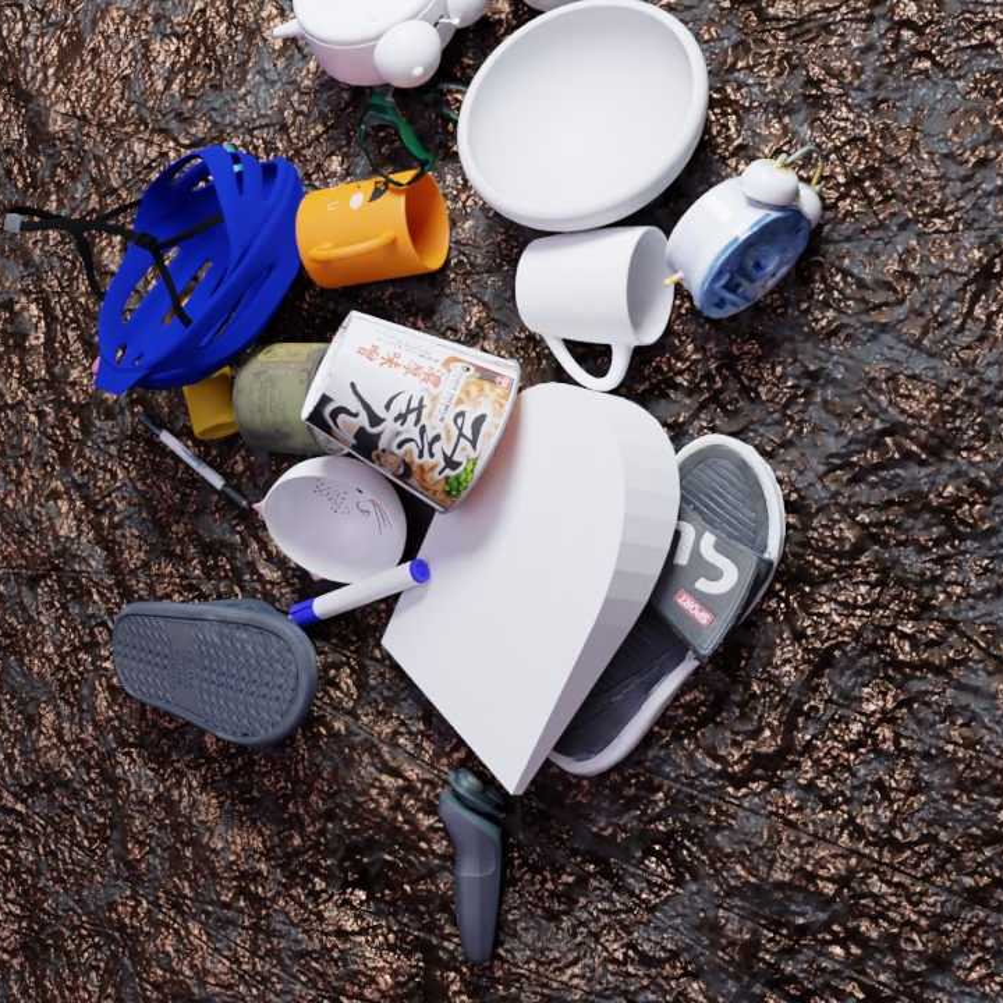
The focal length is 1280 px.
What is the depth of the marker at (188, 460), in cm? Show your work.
Opposite edges: (140, 414), (248, 508)
Actual size parallel to the image plane ≈ 12.7 cm
Apparent size = √((248 - 140)² + (508 - 414)²) = 143 px
Distance = focal length × actual size / apparent size = 1280 × 12.7 / 143 = 113.7 cm
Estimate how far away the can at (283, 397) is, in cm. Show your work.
Opposite edges: (282, 342), (282, 453)
Actual size parallel to the image plane ≈ 8.8 cm
Apparent size = 453 - 342 = 111 px
Distance = focal length × actual size / apparent size = 1280 × 8.8 / 111 = 101.5 cm
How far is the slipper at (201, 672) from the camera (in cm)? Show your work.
Opposite edges: (115, 668), (317, 668)
Actual size parallel to the image plane ≈ 16.9 cm
Apparent size = 317 - 115 = 202 px
Distance = focal length × actual size / apparent size = 1280 × 16.9 / 202 = 107.1 cm
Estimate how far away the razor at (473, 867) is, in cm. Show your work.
Opposite edges: (470, 771), (470, 962)
Actual size parallel to the image plane ≈ 14.3 cm
Apparent size = 962 - 771 = 191 px
Distance = focal length × actual size / apparent size = 1280 × 14.3 / 191 = 95.8 cm
